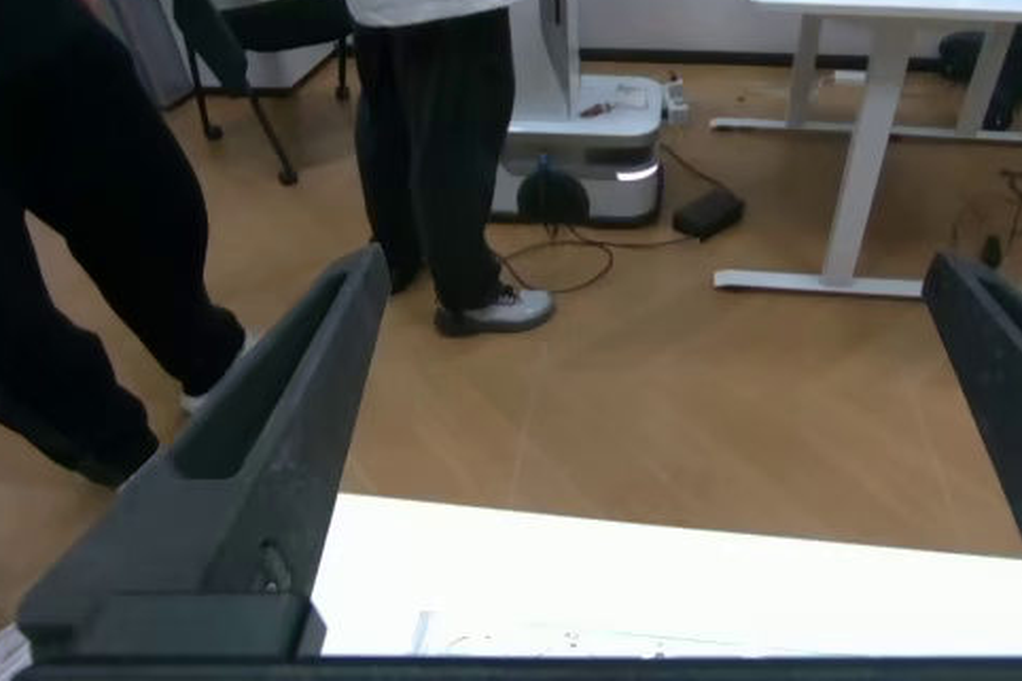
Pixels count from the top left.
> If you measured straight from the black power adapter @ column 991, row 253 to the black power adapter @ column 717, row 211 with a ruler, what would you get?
~72.1 cm
